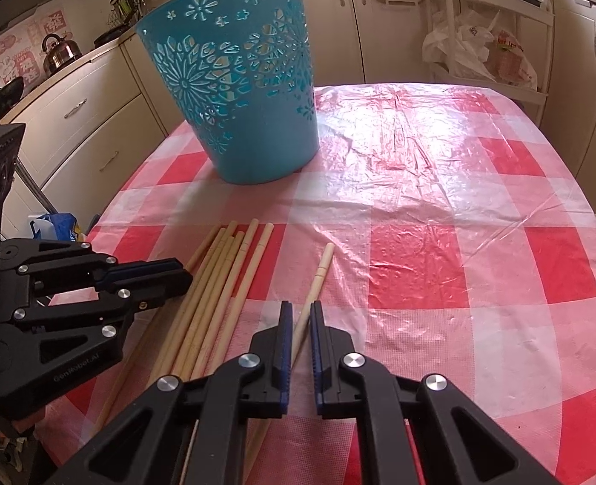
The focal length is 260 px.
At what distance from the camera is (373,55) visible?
0.735 m

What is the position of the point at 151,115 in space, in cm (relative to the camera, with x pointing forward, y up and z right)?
(117.4, 71.0, -82.0)

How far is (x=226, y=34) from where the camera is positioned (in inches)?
4.33

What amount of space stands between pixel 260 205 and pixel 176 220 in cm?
7.7

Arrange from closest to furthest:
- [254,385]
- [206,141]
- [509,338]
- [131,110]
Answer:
[254,385] < [509,338] < [206,141] < [131,110]

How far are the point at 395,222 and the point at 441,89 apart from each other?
0.250m

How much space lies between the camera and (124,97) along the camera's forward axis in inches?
38.24

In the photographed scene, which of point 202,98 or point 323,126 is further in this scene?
point 323,126

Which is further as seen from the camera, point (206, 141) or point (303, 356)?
point (206, 141)

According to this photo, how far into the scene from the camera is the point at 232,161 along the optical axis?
195 millimetres

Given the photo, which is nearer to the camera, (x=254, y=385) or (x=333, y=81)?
(x=254, y=385)

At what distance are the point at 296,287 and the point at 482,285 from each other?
0.105m

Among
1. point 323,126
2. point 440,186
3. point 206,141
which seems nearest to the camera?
point 440,186

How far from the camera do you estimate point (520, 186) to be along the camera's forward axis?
0.146 m

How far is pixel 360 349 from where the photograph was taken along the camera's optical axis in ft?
0.370

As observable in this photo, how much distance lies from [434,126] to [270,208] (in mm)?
179

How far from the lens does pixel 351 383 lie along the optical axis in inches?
2.83

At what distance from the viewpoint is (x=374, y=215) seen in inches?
6.42

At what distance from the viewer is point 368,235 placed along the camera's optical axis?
154 millimetres

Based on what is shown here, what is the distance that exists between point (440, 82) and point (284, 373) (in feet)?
2.833

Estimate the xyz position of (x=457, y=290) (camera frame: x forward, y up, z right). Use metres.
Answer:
(0.118, -0.025, 0.084)

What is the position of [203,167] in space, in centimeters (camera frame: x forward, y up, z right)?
(25.2, 7.8, -9.9)

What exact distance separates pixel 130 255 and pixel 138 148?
1.294 meters
